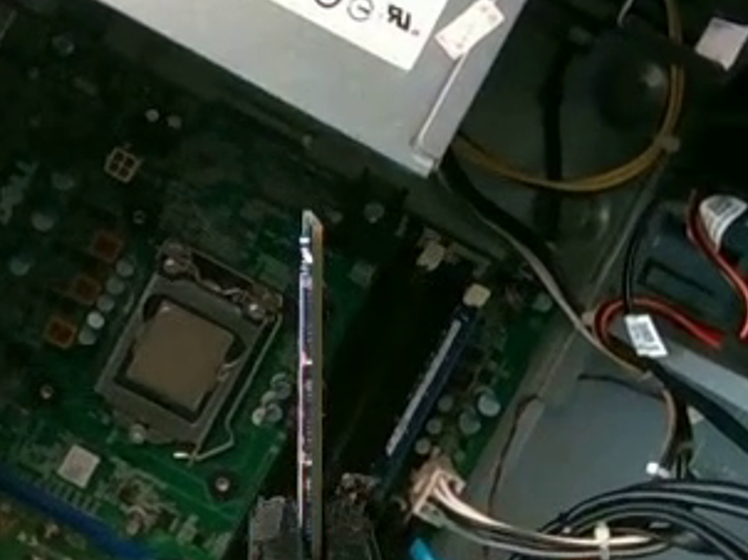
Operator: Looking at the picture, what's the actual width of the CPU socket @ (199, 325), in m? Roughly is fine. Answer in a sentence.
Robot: The real width of the CPU socket @ (199, 325) is roughly 0.05 m.
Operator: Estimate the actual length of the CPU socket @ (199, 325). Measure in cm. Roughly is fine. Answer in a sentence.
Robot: Measured end to end, the CPU socket @ (199, 325) is approximately 7 cm.
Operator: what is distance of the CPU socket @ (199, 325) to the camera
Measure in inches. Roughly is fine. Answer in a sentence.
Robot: The CPU socket @ (199, 325) has a depth from the camera of 14 in.
